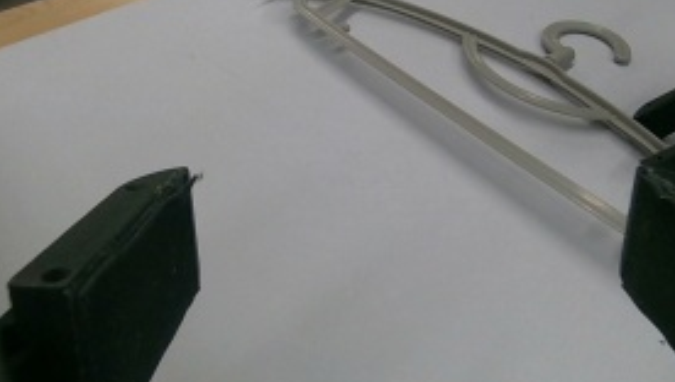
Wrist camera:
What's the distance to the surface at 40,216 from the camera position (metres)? 0.279 m
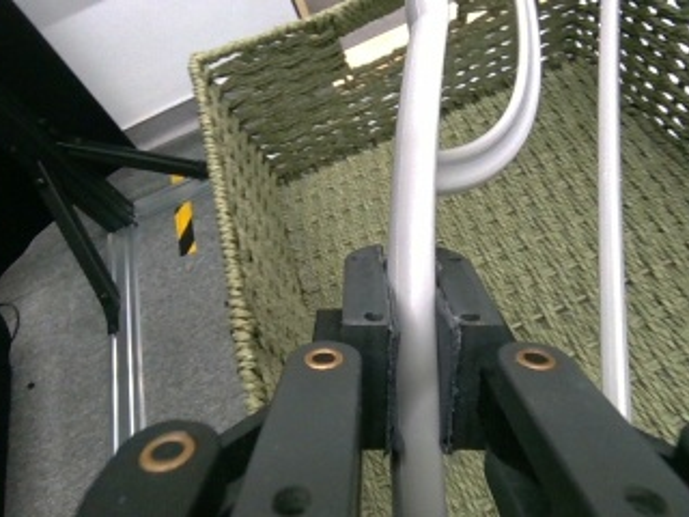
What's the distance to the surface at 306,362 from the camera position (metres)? 0.074 m
